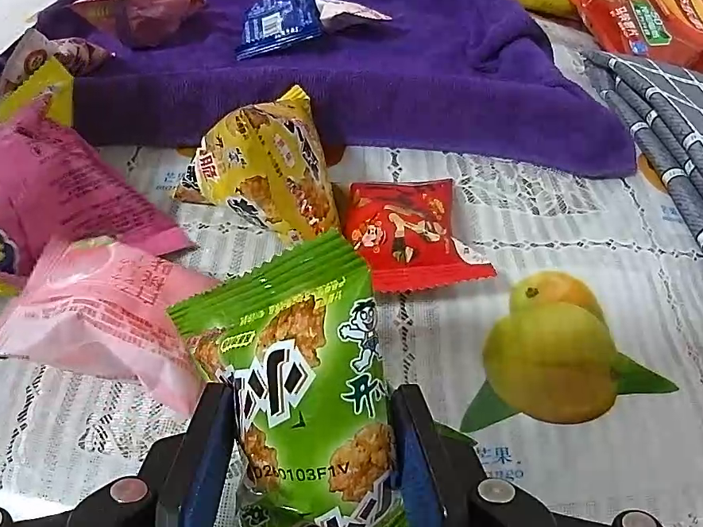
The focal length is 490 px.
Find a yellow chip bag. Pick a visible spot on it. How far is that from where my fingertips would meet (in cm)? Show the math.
Where the fingertips would meet: at (315, 407), depth: about 12.9 cm
Yellow chip bag: at (260, 160), depth: about 13.9 cm
Forward = object depth - fingertip depth = 13.9 - 12.9 = 1.0 cm
Right of the fingertips: about -1.6 cm
Down from the fingertips: about -6.9 cm
Straight-line distance = sqrt(forward^2 + right^2 + down^2) = sqrt(1.0^2 + (-1.6)^2 + (-6.9)^2) = 7.2 cm
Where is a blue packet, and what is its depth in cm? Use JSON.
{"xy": [287, 17], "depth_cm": 27.4}
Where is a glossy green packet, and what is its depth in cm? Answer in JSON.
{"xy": [291, 333], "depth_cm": 10.2}
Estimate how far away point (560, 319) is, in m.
0.162
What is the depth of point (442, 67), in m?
0.271
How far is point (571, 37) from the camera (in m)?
0.340
